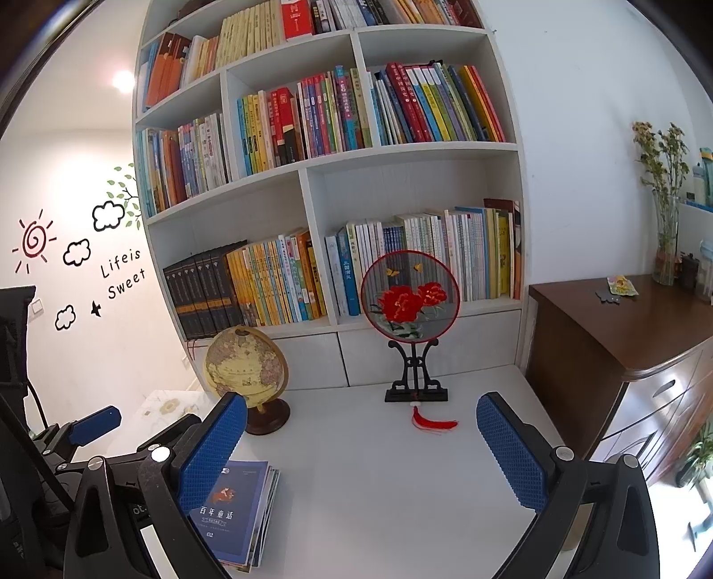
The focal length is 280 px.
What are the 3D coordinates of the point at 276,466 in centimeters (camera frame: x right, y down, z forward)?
(-17.9, 31.7, 49.9)

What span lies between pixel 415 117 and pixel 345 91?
165mm

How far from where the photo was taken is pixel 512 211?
54.0 centimetres

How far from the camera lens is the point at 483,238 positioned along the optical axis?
23.18 inches

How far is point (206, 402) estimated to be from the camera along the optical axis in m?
0.722

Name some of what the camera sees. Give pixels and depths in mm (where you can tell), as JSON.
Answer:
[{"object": "ceiling light", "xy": [122, 81]}, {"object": "dark wooden cabinet", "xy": [624, 339]}, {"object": "tall white bookcase", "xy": [329, 178], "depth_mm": 689}]

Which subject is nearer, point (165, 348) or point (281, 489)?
point (281, 489)

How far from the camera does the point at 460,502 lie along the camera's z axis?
14.44 inches

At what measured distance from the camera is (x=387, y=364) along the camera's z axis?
2.273ft

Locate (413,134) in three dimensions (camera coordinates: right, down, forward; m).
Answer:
(0.114, -0.396, 0.489)

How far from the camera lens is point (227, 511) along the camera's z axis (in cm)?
33.9

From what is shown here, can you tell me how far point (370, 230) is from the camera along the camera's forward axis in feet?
1.962

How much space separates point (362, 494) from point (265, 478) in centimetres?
17.9

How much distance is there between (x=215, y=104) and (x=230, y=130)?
0.231m

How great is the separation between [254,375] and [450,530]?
0.463 m

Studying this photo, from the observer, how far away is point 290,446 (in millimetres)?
549

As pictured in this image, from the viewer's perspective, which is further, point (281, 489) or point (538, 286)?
point (538, 286)

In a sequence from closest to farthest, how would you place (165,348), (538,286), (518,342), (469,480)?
(469,480)
(538,286)
(518,342)
(165,348)
